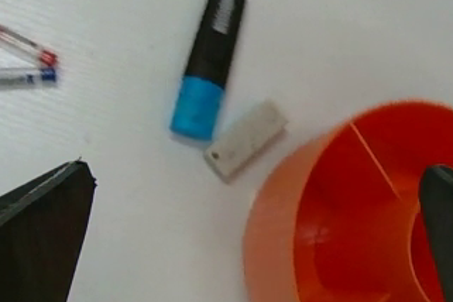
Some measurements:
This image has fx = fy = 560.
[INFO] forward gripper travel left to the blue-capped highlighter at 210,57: 16 cm.
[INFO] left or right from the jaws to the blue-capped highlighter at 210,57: Left.
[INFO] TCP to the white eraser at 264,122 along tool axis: 13 cm.
